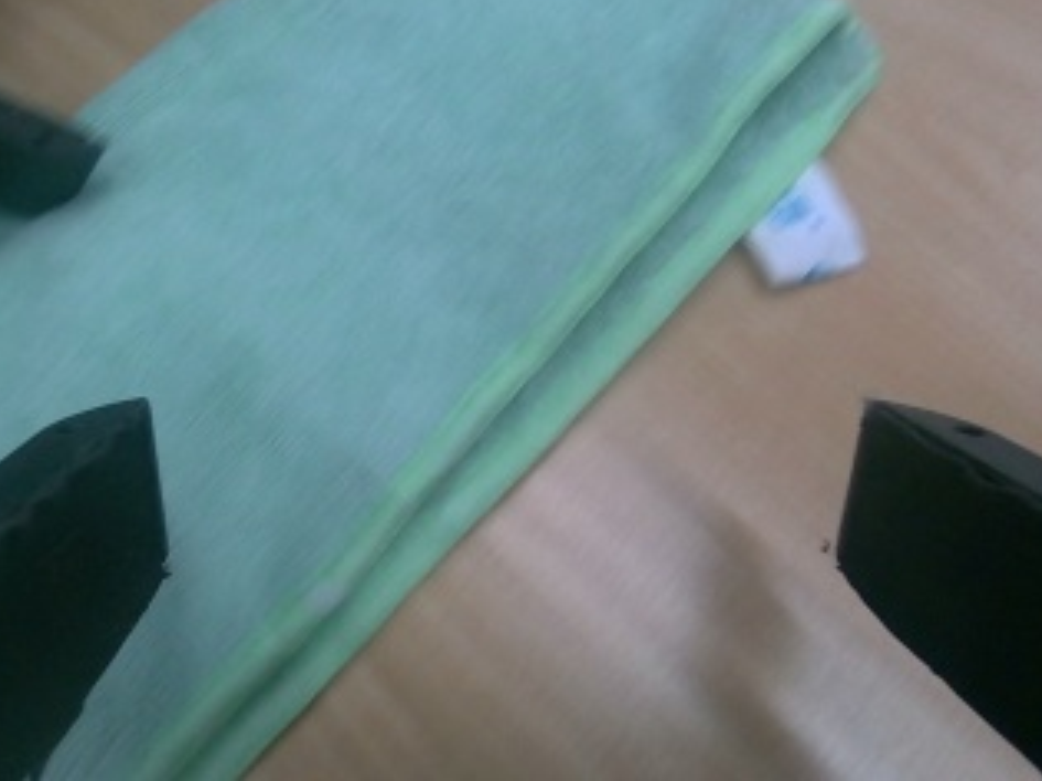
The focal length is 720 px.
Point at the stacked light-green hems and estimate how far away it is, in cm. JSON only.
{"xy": [530, 398], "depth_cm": 13.1}
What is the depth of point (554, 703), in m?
0.110
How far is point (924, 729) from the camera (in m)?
0.105
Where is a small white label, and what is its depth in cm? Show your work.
Pixel: (805, 233)
Edge pixels: (781, 197), (828, 277)
Apparent size = sqrt((828 - 781)^2 + (277 - 197)^2) = 93 px
True size: about 1.9 cm
Depth = focal length * true size / apparent size = 720 * 1.9 / 93 = 14.7 cm
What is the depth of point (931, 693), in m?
0.107
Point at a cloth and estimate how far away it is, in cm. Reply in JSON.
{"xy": [282, 299], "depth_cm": 13.9}
